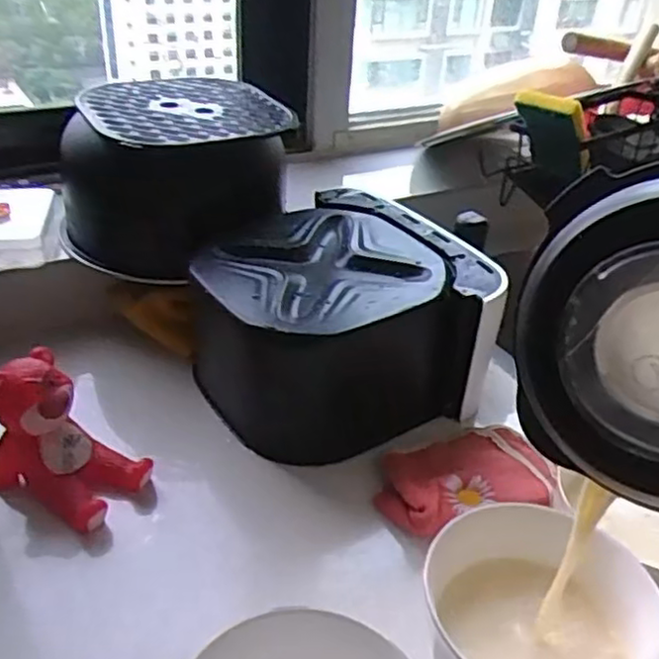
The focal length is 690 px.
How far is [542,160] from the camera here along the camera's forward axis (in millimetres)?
737

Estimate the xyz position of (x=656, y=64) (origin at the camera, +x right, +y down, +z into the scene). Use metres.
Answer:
(0.503, -0.407, 1.056)

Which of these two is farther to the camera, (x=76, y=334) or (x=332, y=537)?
(x=76, y=334)

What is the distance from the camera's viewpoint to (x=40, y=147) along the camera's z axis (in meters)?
0.81

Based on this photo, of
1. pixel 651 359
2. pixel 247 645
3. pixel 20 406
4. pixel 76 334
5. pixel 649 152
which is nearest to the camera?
pixel 651 359

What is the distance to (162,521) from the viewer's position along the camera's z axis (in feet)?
1.60

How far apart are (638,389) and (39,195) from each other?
623mm

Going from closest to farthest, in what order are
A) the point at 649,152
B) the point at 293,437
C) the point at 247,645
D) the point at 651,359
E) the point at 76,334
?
the point at 651,359 < the point at 247,645 < the point at 293,437 < the point at 76,334 < the point at 649,152

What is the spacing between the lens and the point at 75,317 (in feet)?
2.23

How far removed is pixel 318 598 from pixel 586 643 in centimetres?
17.1

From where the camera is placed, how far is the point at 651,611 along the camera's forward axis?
349mm

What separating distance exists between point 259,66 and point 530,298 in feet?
3.20

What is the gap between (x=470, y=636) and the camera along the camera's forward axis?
0.37 meters

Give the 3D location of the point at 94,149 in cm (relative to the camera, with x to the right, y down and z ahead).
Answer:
(-20.3, -15.5, 59.8)

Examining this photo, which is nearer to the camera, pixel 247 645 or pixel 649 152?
pixel 247 645

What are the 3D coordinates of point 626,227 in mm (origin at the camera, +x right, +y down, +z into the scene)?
(112, -39, 260)

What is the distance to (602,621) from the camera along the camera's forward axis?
1.223 ft

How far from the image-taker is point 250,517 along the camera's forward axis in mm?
496

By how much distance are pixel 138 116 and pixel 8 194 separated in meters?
0.18

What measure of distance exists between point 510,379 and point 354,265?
0.20 meters

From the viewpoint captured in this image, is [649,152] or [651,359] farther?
[649,152]

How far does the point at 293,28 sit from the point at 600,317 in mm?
952

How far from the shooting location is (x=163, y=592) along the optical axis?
45.8cm
